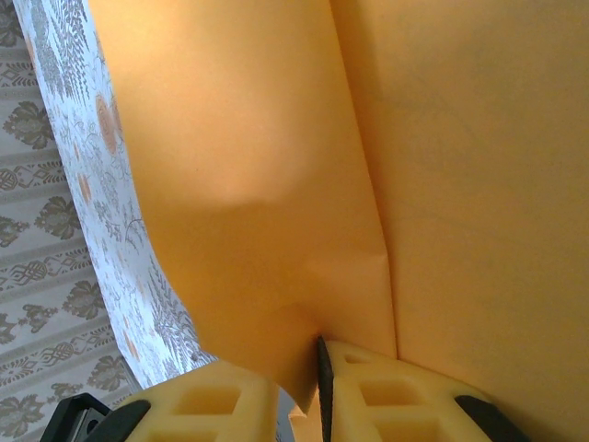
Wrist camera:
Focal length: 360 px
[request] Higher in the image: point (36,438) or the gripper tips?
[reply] The gripper tips.
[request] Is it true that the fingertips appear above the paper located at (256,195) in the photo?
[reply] No.
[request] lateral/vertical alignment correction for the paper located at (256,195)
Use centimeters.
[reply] 0.9 centimetres left, then 4.7 centimetres up.
